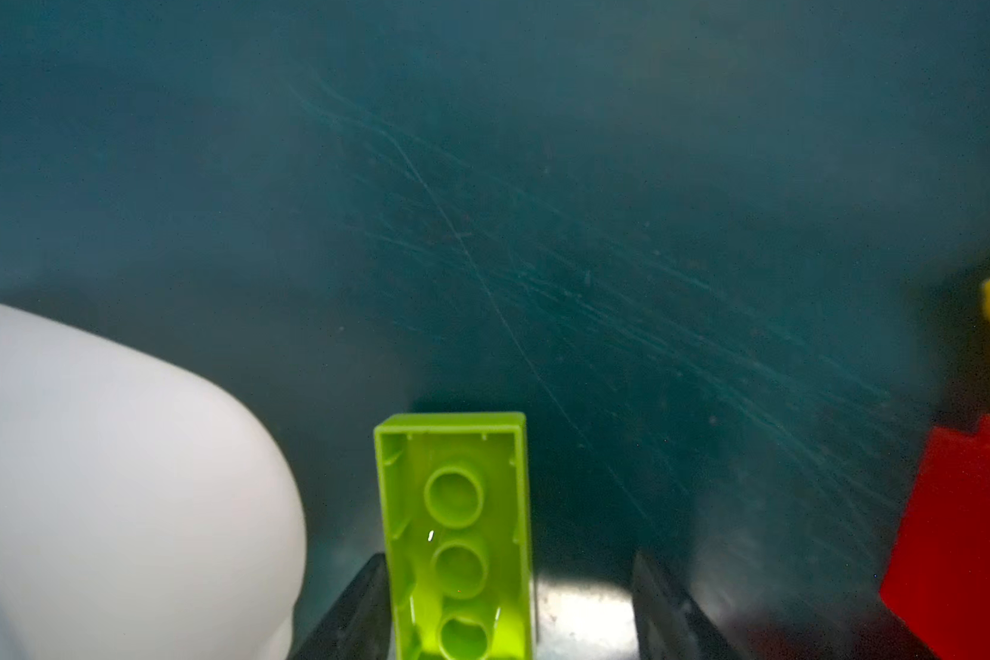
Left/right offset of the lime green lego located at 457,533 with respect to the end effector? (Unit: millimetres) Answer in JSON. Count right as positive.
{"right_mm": -10}

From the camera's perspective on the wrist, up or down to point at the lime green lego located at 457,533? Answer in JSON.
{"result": "up"}

